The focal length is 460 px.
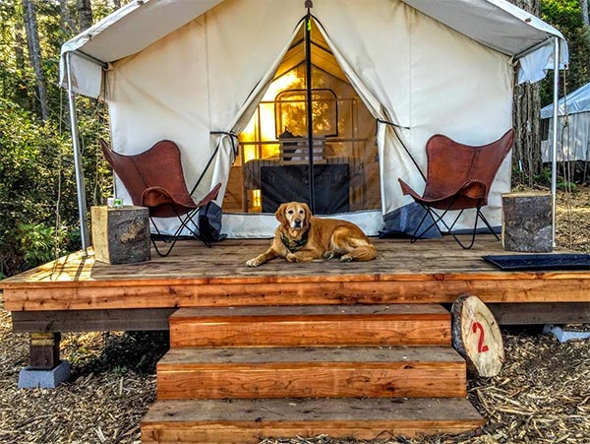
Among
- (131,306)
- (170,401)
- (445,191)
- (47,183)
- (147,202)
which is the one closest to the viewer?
(170,401)

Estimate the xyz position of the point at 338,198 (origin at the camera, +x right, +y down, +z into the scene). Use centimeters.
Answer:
(41, -22, 431)

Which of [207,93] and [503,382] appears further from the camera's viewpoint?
[207,93]

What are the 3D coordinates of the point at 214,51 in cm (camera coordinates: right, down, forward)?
(-72, -153, 415)

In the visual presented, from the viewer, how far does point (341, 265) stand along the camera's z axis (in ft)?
9.11

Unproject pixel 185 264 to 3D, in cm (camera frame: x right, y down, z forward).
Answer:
(-71, 27, 297)

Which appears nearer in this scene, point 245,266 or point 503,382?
point 503,382

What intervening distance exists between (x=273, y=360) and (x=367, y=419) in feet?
1.58

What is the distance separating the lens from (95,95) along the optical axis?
12.8 ft

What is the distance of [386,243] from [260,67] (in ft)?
6.28

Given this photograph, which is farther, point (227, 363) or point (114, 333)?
point (114, 333)

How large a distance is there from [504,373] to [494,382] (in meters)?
0.14

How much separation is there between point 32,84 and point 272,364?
22.7 feet

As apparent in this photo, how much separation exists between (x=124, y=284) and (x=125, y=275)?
0.12 m

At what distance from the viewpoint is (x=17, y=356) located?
3084 mm

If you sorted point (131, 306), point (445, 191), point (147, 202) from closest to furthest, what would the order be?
point (131, 306) → point (147, 202) → point (445, 191)

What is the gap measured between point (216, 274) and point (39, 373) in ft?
3.73

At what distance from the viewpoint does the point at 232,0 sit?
4.08m

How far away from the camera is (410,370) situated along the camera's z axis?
6.64ft

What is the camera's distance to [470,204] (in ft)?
11.1

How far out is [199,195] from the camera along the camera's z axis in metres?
4.24

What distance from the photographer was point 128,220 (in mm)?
2975

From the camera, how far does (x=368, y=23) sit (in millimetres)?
4051
